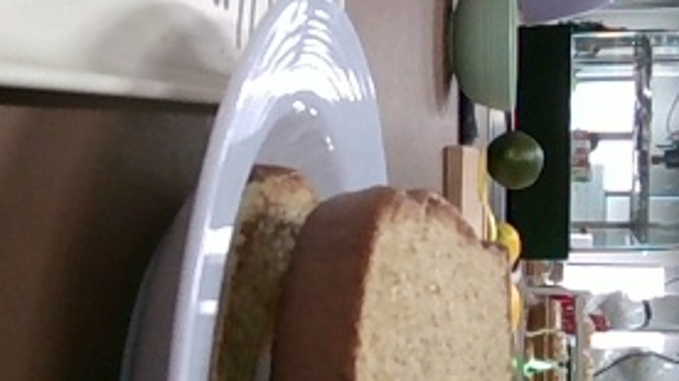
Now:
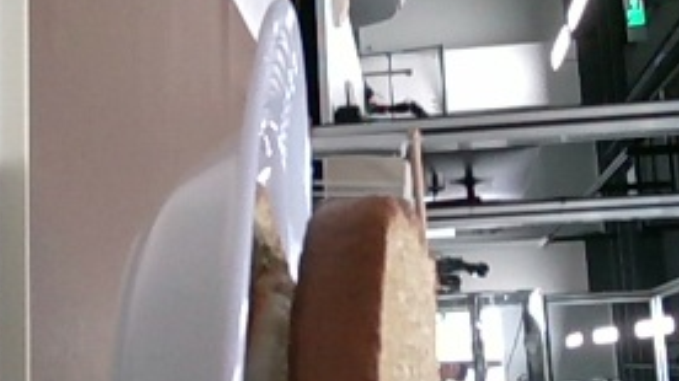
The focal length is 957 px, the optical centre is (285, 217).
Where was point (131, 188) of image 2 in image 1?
out of view
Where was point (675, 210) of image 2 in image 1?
out of view
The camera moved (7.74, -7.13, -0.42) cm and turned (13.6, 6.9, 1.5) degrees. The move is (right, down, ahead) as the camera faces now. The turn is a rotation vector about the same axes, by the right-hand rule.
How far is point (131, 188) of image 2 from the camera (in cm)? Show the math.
In image 1: out of view, so can't triangulate
Estimated depth ~ 57.7 cm
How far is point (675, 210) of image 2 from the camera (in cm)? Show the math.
In image 1: out of view, so can't triangulate
Estimated depth ~ 183.0 cm
